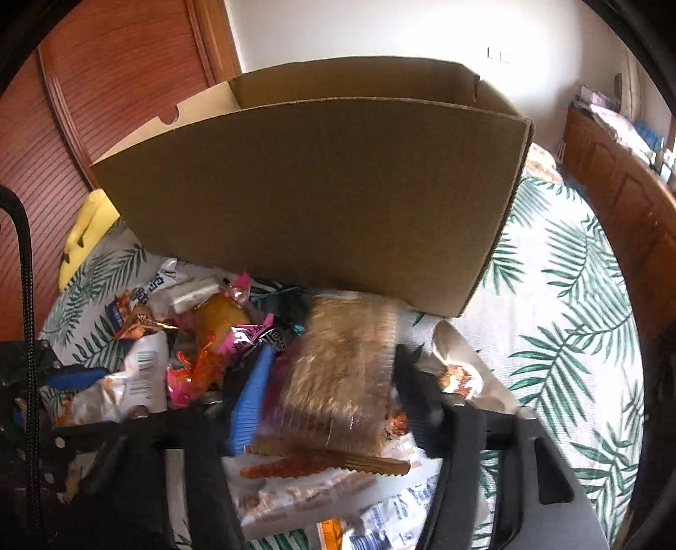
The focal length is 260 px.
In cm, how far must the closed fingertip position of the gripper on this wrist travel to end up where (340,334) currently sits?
2.2

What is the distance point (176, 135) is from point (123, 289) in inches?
7.87

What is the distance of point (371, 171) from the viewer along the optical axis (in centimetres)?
8.7

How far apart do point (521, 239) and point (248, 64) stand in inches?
90.39

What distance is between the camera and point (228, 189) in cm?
11.6

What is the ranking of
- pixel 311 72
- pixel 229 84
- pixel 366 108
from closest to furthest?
1. pixel 366 108
2. pixel 311 72
3. pixel 229 84

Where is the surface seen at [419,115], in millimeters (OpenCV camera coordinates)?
(26, -50, 64)

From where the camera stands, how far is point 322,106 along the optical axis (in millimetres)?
70

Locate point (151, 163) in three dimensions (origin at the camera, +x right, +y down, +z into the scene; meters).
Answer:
(-0.104, -0.067, 0.112)

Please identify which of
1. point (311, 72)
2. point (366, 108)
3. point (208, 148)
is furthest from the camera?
point (311, 72)

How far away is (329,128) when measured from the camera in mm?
77

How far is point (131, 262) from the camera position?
23.2 cm

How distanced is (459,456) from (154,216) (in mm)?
225

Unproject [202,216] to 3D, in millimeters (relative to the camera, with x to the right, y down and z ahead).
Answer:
(-79, -39, 142)

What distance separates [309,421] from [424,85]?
1.004 ft

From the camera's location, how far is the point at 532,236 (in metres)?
0.18

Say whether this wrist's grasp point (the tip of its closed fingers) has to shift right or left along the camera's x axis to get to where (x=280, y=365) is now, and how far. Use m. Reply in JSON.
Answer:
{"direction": "left", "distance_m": 0.024}

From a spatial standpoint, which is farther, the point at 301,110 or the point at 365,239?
the point at 365,239

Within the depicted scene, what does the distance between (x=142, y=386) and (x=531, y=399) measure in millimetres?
217

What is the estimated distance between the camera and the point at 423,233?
10.3 cm

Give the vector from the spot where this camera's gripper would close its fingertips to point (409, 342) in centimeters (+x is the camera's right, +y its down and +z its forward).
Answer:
(4.4, -0.1, 1.5)

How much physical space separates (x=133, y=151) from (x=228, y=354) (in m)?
0.13

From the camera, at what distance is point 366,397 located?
0.09 meters

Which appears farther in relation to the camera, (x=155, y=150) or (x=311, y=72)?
(x=311, y=72)

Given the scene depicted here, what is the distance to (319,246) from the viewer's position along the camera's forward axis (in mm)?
132

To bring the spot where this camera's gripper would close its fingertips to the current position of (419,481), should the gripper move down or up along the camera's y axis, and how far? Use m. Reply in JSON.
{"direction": "down", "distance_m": 0.049}

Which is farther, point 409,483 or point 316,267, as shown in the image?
point 316,267
